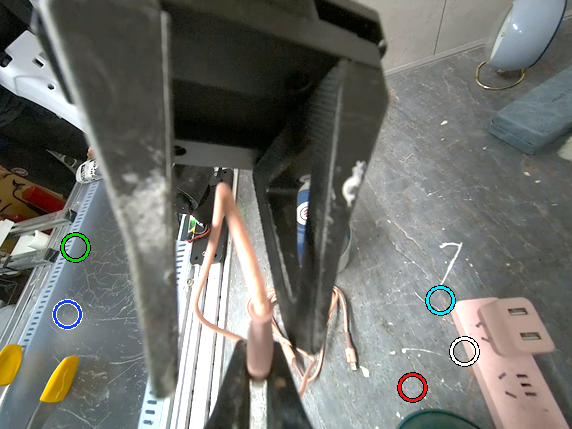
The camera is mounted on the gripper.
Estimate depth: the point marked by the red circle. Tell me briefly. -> Looks like 27.9 centimetres.
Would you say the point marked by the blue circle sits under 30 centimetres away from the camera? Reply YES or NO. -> NO
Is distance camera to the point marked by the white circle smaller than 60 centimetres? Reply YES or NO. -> YES
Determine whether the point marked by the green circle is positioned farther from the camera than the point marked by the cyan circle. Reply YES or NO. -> YES
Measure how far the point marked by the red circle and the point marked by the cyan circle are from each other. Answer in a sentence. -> The distance is about 9.8 centimetres.
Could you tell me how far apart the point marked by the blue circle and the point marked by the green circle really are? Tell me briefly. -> Around 16.0 centimetres.
